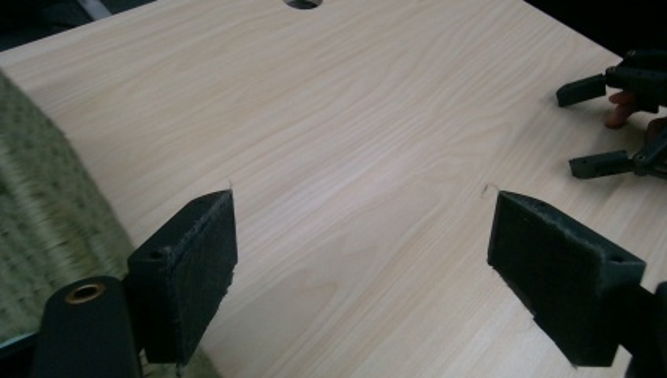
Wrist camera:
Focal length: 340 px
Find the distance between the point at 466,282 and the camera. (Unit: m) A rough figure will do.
0.25 m.
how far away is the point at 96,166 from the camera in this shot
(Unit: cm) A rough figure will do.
27 cm.
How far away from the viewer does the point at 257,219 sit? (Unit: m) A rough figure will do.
0.26 m.
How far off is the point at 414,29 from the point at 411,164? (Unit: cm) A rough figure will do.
20 cm.
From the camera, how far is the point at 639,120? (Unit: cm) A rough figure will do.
36 cm.
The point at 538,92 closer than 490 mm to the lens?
Yep.
